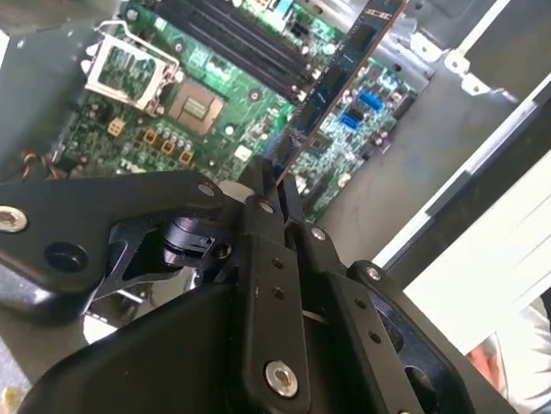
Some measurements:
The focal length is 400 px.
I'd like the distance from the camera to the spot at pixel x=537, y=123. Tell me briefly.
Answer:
The spot at pixel x=537, y=123 sits 207 millimetres from the camera.
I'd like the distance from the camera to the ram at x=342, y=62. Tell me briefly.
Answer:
The ram at x=342, y=62 sits 145 millimetres from the camera.
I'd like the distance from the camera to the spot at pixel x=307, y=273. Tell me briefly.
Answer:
The spot at pixel x=307, y=273 sits 108 millimetres from the camera.
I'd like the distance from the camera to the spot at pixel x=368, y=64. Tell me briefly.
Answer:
The spot at pixel x=368, y=64 sits 340 millimetres from the camera.
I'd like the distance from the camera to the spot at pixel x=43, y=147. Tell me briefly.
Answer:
The spot at pixel x=43, y=147 sits 339 millimetres from the camera.
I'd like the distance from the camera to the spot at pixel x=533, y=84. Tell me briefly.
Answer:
The spot at pixel x=533, y=84 sits 207 millimetres from the camera.
